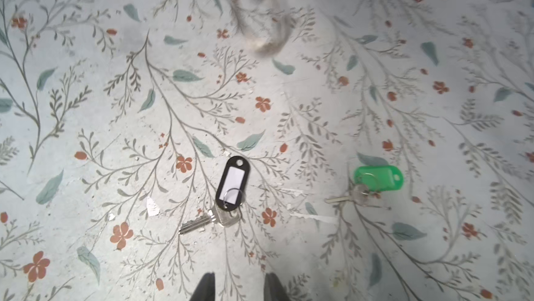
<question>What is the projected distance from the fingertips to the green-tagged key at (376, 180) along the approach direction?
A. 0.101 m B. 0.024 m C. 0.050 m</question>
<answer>A</answer>
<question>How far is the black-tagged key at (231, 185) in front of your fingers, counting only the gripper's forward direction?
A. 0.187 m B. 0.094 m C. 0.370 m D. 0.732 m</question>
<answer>B</answer>
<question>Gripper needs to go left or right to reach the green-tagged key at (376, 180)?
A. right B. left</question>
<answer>A</answer>
